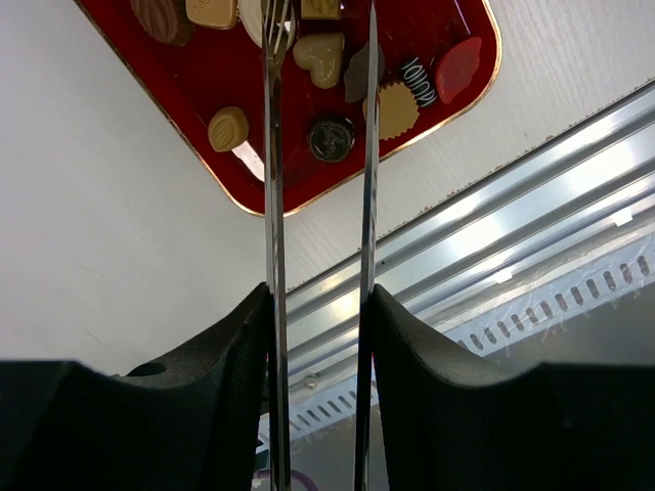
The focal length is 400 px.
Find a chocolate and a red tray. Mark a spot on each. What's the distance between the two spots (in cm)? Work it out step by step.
Chocolate: pixel (162, 17), depth: about 19.8 cm
Red tray: pixel (194, 79), depth: about 22.5 cm
Offset in the image plane: about 2.1 cm
Depth offset = 22.5 - 19.8 = 2.7 cm
Straight-line distance = sqrt(offset in the image plane^2 + depth offset^2) = sqrt(2.1^2 + 2.7^2) = 3.4 cm
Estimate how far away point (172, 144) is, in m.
0.246
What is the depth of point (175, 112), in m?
0.221
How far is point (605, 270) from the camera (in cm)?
27.0
